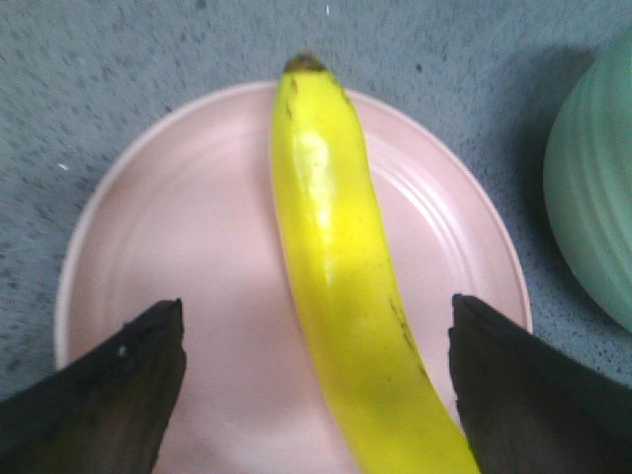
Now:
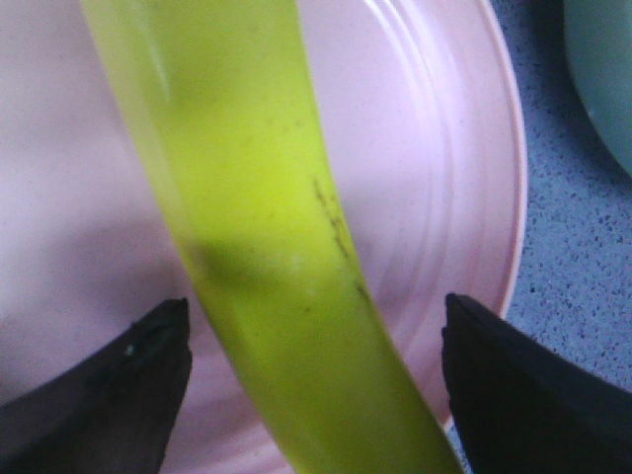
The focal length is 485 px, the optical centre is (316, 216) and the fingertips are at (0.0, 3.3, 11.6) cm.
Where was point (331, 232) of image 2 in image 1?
[400, 330]
